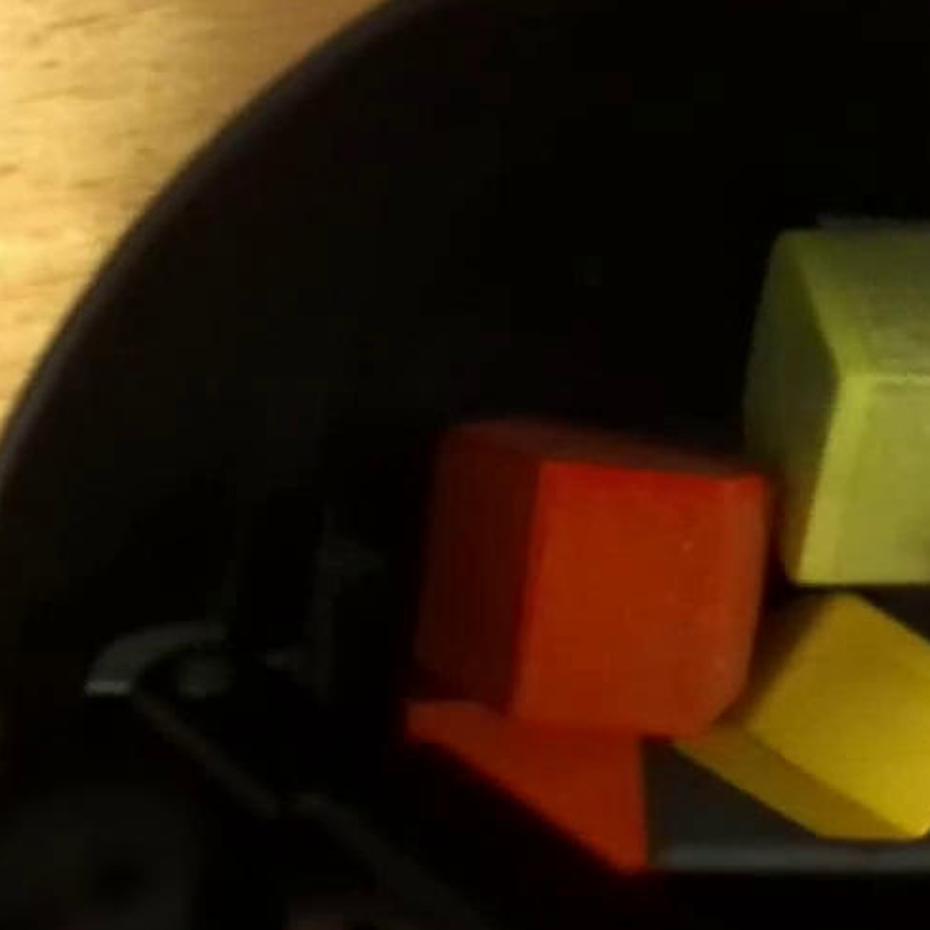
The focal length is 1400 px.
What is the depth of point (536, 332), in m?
0.172
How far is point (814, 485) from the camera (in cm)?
15.0
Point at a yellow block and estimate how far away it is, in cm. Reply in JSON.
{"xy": [860, 730], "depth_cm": 16.6}
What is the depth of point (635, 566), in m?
0.145
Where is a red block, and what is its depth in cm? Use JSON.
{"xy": [589, 610], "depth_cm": 14.6}
